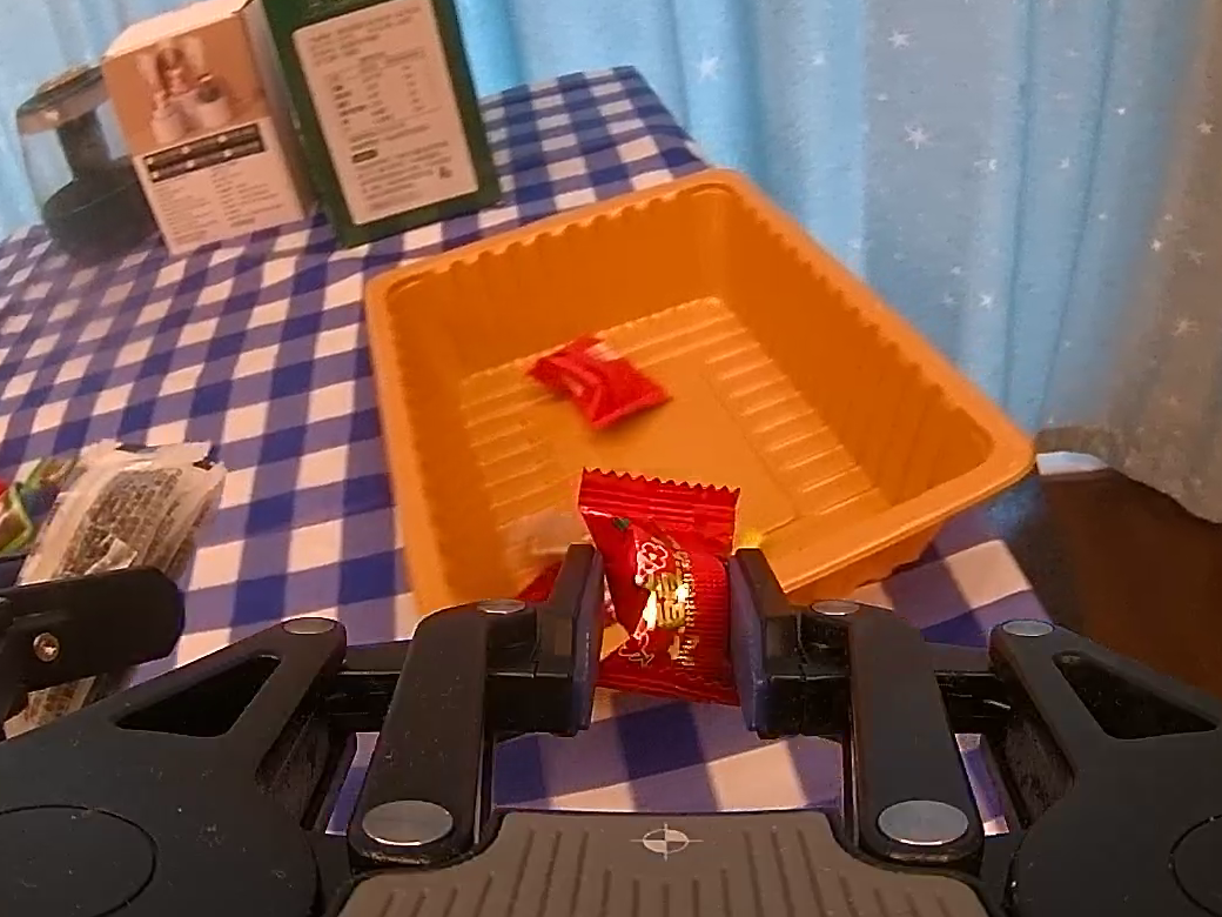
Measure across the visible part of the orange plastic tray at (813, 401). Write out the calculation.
Real span: about 22.4 cm
Edges: (387, 449), (939, 353)
Span in the image = sqrt((939 - 387)^2 + (449 - 353)^2) = 560 px
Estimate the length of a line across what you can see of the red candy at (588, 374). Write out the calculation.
Real span: about 5.0 cm
Edges: (557, 349), (634, 413)
Span in the image = sqrt((634 - 557)^2 + (413 - 349)^2) = 100 px
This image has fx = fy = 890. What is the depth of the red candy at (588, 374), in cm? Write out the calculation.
Distance from the camera = focal length * real span / span in the image = 890 * 5.0 / 100 = 44.5 cm
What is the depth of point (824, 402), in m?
0.41
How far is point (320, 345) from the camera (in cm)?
52.0
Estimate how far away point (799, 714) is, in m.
0.09
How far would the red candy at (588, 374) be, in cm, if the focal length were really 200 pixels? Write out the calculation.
Distance from the camera = focal length * real span / span in the image = 200 * 5.0 / 100 = 10.0 cm
